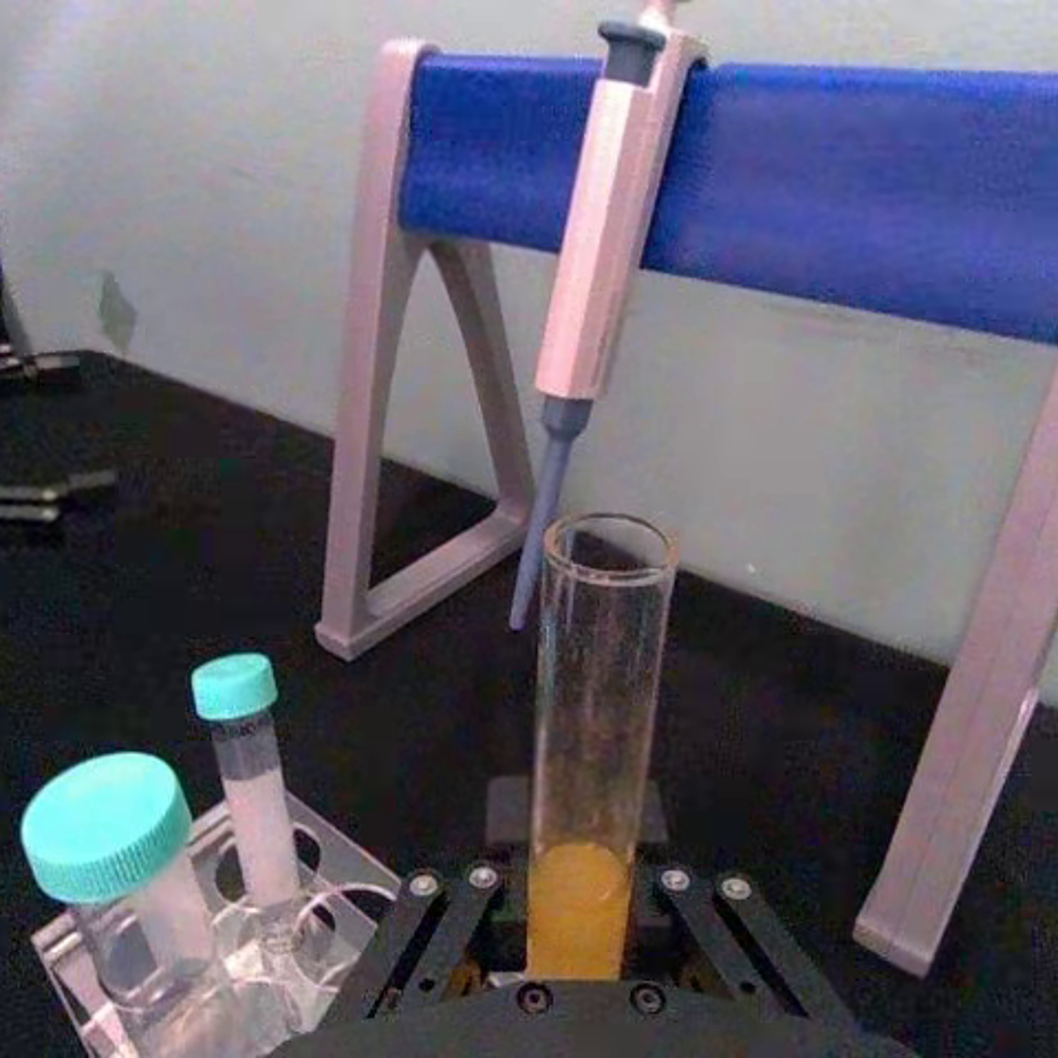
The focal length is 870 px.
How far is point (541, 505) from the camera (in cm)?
32.5
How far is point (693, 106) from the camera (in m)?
0.282
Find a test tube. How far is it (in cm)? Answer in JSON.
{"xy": [602, 706], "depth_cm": 11.5}
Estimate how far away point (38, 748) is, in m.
0.385
